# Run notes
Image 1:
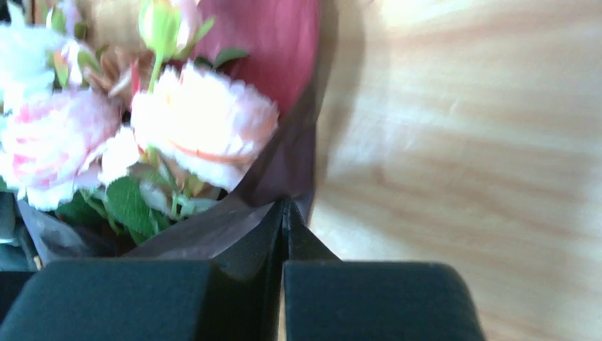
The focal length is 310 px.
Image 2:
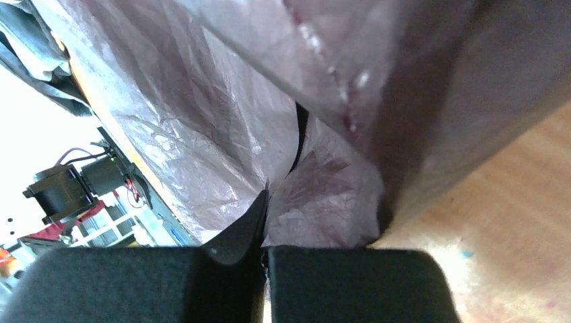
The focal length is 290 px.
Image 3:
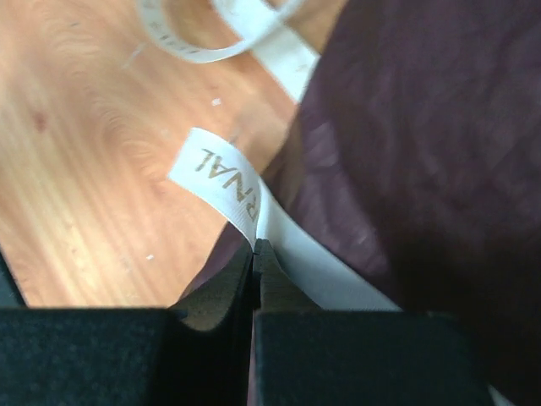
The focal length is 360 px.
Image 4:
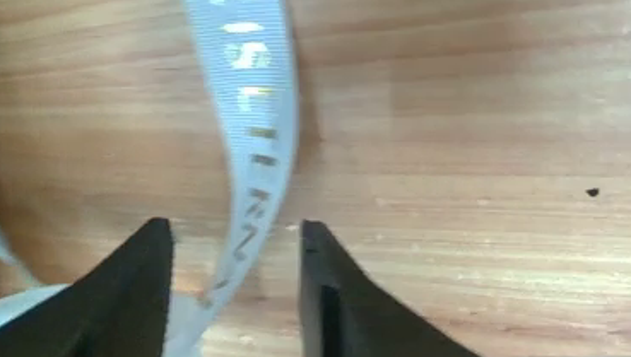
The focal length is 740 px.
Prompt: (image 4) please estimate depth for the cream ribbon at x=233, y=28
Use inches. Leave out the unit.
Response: 6.5

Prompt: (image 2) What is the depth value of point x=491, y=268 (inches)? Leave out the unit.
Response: 3.2

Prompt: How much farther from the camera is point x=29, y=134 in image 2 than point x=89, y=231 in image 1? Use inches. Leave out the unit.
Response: 18.4

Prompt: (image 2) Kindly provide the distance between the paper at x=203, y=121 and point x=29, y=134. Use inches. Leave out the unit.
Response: 29.8

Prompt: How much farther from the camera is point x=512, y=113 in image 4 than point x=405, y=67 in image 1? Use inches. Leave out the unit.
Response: 1.5

